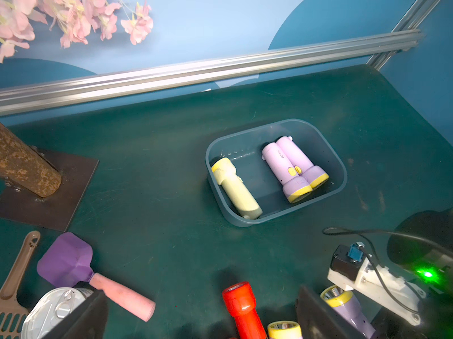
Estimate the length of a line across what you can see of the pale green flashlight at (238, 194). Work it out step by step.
Real span ≈ 11.6 cm
Opposite edges: (217, 161), (254, 219)
Span in the image = √((254 − 217)² + (219 − 161)²) = 69 px
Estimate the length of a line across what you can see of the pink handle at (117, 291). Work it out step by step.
Real span ≈ 10.2 cm
Opposite edges: (92, 276), (152, 313)
Span in the image = √((152 − 92)² + (313 − 276)²) = 70 px
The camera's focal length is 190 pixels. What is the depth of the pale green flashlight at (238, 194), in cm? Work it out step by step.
Distance from the camera = focal length × real span ÷ span in the image = 190 × 11.6 ÷ 69 = 31.9 cm
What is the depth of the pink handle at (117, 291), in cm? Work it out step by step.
Distance from the camera = focal length × real span ÷ span in the image = 190 × 10.2 ÷ 70 = 27.7 cm
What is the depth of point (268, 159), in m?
0.380
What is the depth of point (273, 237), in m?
0.348
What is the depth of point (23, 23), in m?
0.282
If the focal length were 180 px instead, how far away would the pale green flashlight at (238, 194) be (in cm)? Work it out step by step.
Distance from the camera = focal length × real span ÷ span in the image = 180 × 11.6 ÷ 69 = 30.3 cm
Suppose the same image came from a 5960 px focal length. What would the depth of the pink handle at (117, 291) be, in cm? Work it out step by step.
Distance from the camera = focal length × real span ÷ span in the image = 5960 × 10.2 ÷ 70 = 868.5 cm
